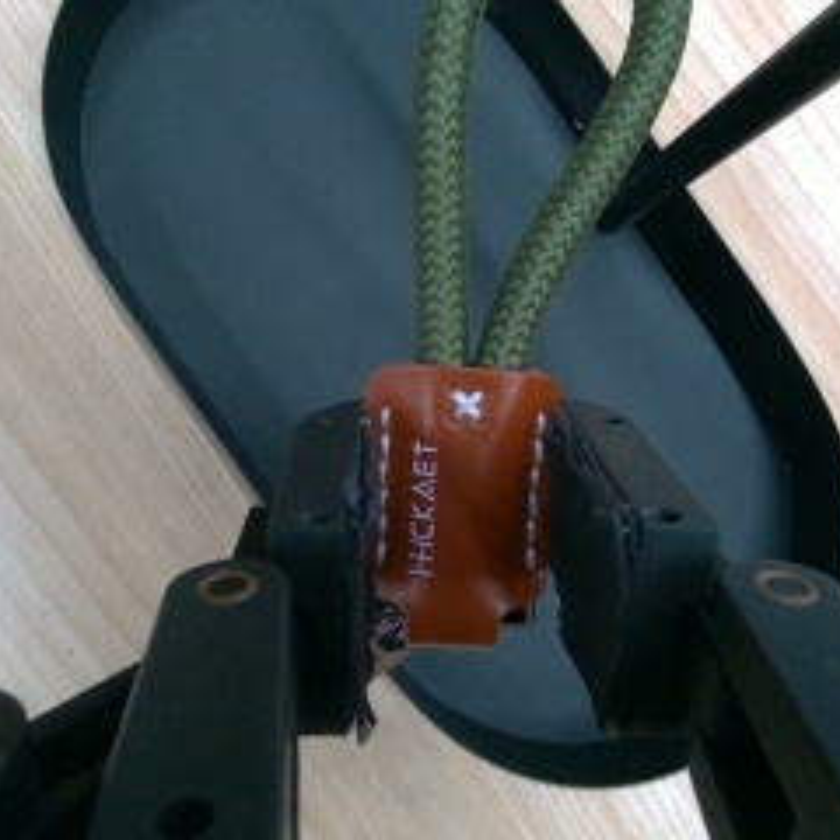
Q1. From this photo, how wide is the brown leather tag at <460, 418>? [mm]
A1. 19 mm.

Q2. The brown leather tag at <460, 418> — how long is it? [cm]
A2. 3 cm.

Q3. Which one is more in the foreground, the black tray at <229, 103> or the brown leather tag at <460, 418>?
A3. The brown leather tag.

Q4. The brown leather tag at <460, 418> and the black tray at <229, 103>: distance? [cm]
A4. 20 cm.

